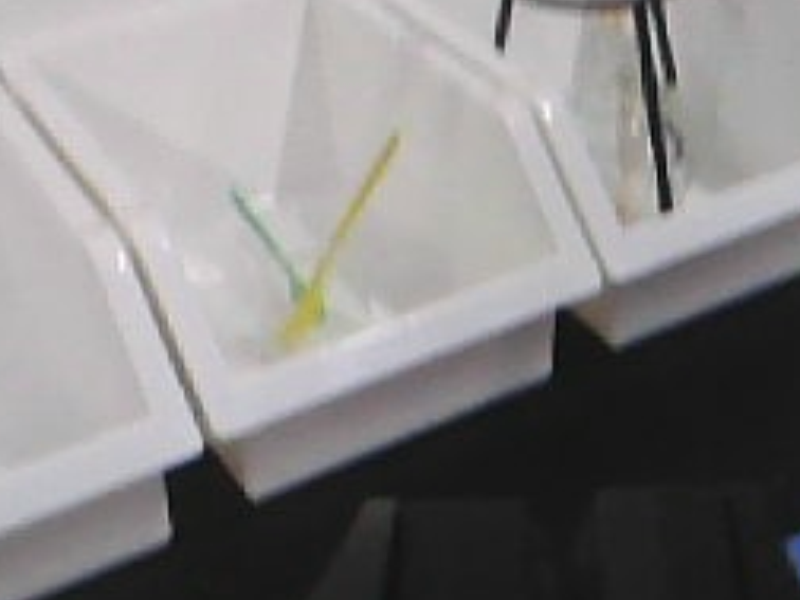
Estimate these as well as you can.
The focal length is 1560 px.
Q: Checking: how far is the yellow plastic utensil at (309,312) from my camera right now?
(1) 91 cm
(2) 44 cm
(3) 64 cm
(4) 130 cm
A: (3)
